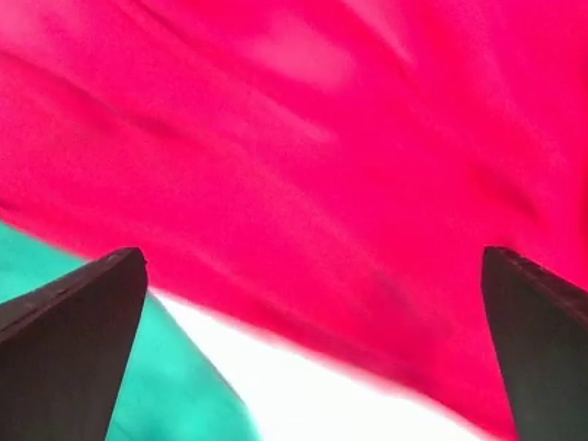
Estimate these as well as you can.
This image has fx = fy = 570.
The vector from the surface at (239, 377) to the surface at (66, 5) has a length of 16 cm.
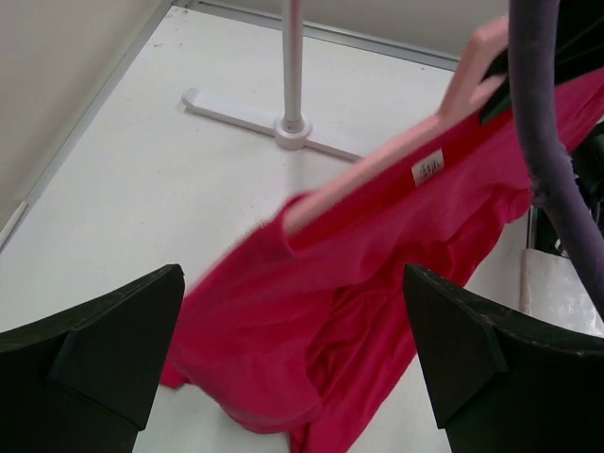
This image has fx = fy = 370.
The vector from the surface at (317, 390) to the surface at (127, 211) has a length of 36 cm.
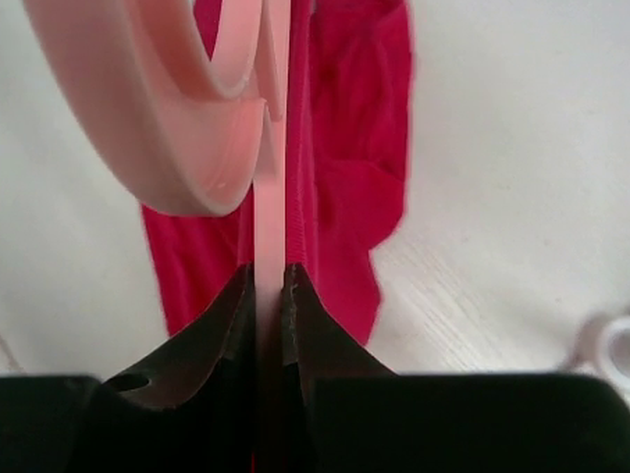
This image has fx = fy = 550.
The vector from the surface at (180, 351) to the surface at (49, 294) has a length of 41 cm.
